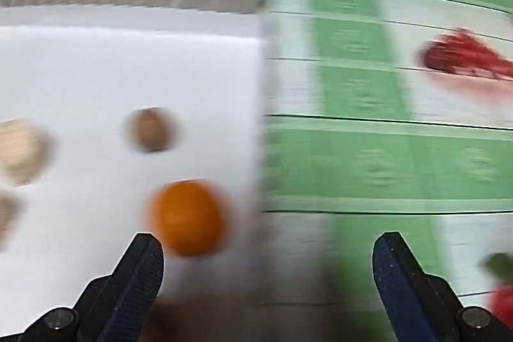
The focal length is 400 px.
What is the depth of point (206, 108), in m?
0.217
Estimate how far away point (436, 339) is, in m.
0.069
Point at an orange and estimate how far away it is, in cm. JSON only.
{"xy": [188, 217], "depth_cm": 15.0}
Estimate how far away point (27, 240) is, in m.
0.161
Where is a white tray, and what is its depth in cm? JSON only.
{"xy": [82, 51], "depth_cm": 23.4}
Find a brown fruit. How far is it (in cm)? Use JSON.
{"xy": [153, 129], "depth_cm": 18.5}
